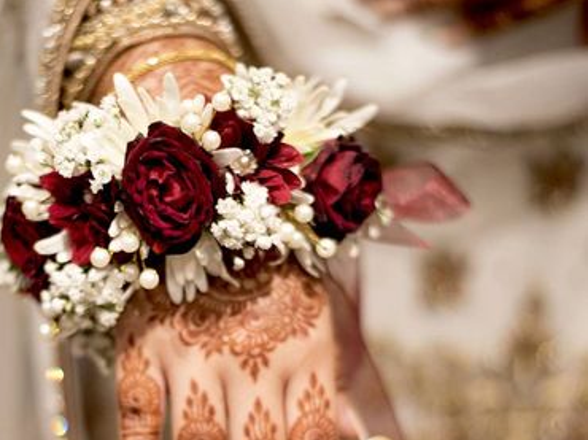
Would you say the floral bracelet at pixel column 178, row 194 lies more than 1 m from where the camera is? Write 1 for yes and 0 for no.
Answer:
0
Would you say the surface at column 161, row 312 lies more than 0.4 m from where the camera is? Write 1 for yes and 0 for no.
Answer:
1
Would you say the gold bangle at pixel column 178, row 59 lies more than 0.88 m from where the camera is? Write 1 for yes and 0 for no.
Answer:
0
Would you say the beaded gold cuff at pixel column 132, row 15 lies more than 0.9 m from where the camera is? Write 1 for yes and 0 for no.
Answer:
0
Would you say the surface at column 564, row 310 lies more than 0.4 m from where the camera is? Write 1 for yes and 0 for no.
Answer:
1
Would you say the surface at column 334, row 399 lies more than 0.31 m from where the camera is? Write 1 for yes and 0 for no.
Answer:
1
